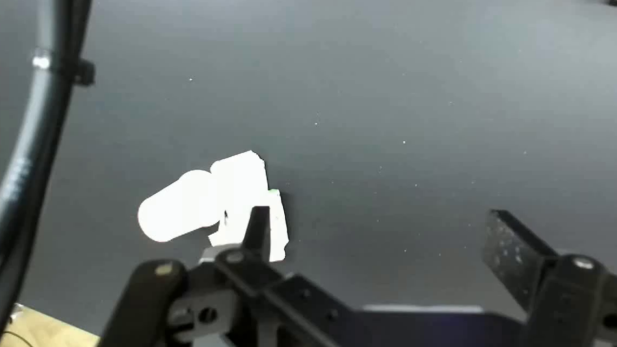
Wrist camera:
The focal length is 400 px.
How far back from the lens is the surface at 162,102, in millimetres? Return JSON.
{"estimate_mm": 604}
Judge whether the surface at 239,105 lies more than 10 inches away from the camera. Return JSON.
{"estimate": true}
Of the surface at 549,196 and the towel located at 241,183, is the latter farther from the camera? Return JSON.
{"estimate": true}
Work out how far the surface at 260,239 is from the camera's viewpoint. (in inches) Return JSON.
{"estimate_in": 5.1}
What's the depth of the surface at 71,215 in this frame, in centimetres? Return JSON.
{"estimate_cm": 69.5}
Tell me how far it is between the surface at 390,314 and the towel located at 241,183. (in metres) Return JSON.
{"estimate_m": 0.507}
